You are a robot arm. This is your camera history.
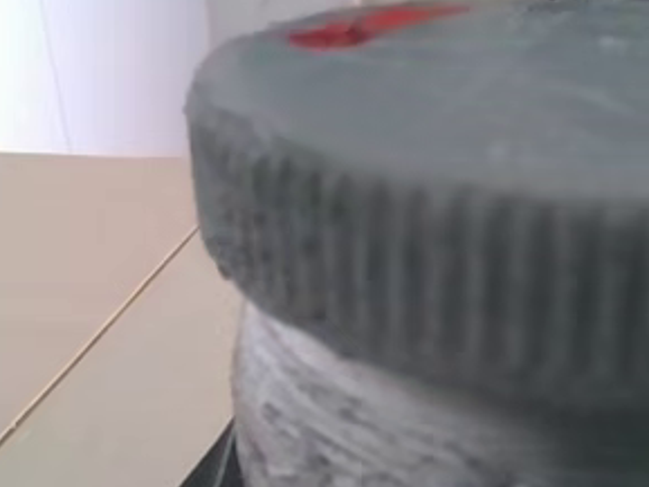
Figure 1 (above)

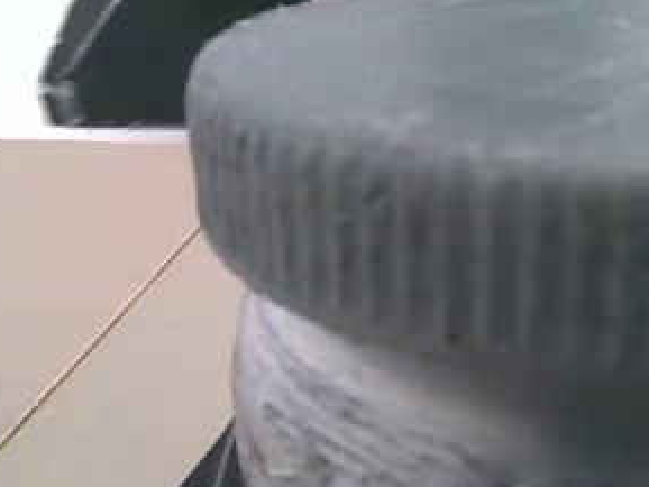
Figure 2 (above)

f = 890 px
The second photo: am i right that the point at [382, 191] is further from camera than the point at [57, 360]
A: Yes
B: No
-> B: No
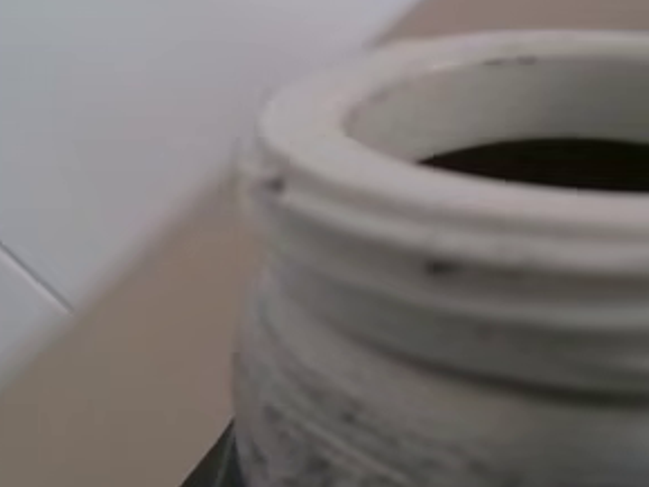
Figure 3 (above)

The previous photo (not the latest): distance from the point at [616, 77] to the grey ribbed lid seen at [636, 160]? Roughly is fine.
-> 16 mm
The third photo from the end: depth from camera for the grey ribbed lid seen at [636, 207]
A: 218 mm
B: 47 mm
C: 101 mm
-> B: 47 mm
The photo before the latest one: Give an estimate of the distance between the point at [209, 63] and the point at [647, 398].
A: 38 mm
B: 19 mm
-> A: 38 mm
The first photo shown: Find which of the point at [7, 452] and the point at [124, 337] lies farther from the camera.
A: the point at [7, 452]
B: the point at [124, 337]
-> B: the point at [124, 337]
